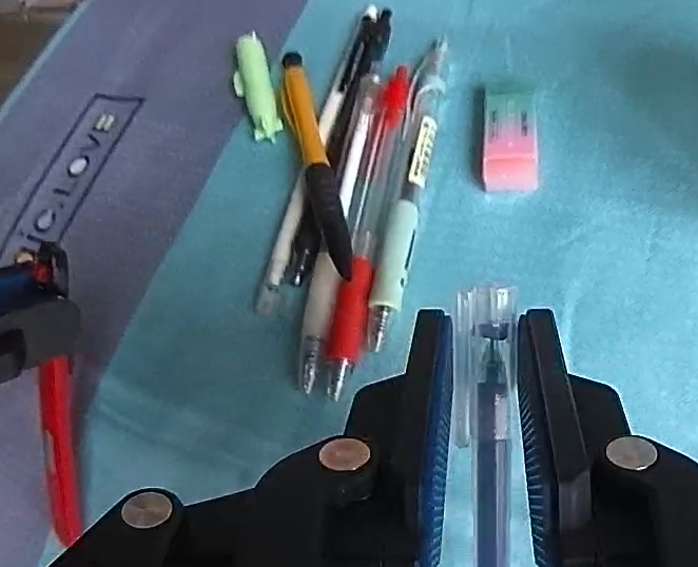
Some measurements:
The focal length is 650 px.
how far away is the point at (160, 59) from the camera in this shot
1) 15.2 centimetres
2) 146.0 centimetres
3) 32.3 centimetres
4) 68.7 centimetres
3) 32.3 centimetres
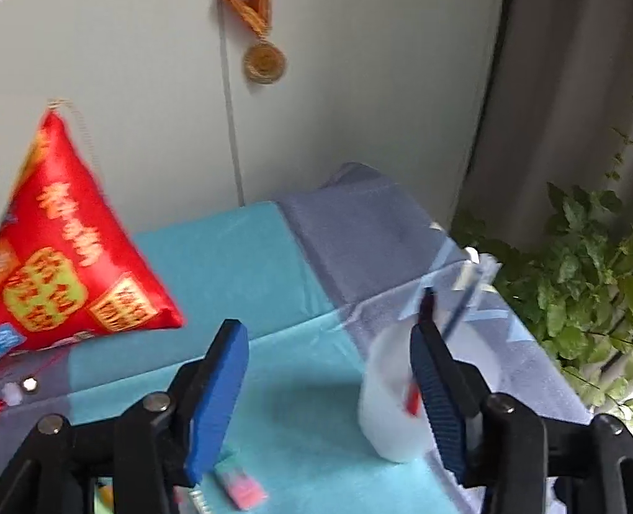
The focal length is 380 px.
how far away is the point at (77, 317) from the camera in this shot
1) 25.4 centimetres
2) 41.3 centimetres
1) 25.4 centimetres
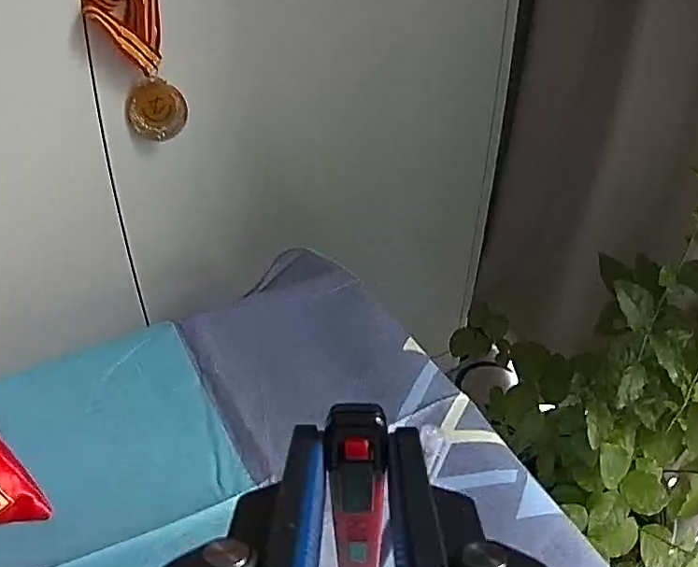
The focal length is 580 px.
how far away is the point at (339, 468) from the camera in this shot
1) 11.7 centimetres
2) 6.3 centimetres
1) 11.7 centimetres
